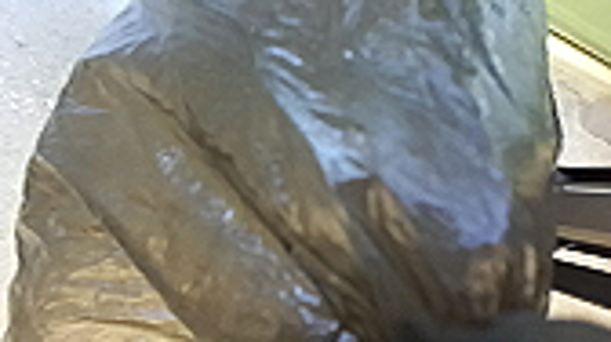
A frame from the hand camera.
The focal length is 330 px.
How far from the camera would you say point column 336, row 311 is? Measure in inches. 4.8 inches
